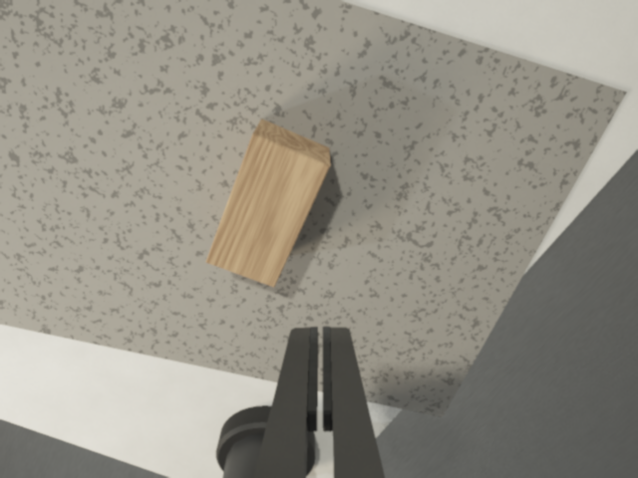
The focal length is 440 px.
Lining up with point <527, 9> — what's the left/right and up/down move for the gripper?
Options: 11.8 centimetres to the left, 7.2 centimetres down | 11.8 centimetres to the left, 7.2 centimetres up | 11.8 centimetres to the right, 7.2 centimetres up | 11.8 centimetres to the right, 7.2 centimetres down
11.8 centimetres to the right, 7.2 centimetres up
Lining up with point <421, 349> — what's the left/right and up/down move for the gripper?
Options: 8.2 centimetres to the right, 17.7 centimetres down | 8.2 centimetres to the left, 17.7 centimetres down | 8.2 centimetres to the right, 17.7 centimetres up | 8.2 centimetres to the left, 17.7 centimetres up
8.2 centimetres to the right, 17.7 centimetres down
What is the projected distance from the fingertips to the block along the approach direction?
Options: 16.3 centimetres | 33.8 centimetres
16.3 centimetres
